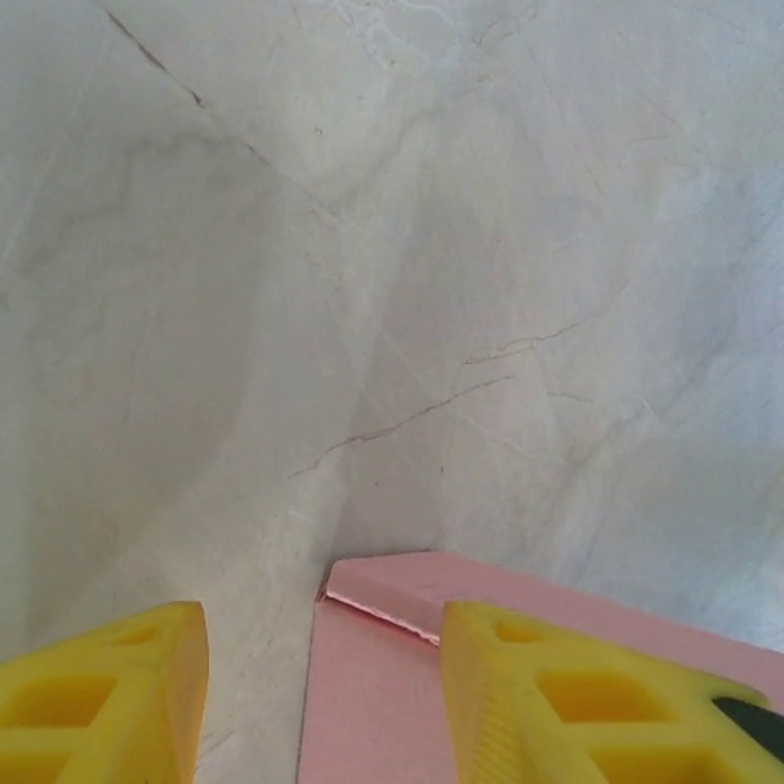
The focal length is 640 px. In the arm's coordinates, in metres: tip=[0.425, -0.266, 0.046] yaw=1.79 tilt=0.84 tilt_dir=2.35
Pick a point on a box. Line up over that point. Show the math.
Box: pixel (376, 694)
Going straight down, the gripper lands at: (230, 596)
Gap right in the image ≈ 0.020 m
Gap up in the image ≈ -0.019 m
Image right, in the arm's axes = (cos(yaw), sin(yaw)) = (cos(1.79), sin(1.79)) = (-0.217, 0.976)
Image up, in the arm's axes = (-sin(yaw), cos(yaw)) = (-0.976, -0.217)
Move = gap right · image right + gap up · image up = 0.020 · (-0.217, 0.976) + (-0.019) · (-0.976, -0.217) = (0.014, 0.024) m
Target = tip + move = (0.425, -0.266) + (0.014, 0.024) = (0.439, -0.242) m
Distance to move = √(0.014² + 0.024²) = 0.028 m
Lined up before moving (within 0.02 m)? 0.028 ≥ 0.02, so no
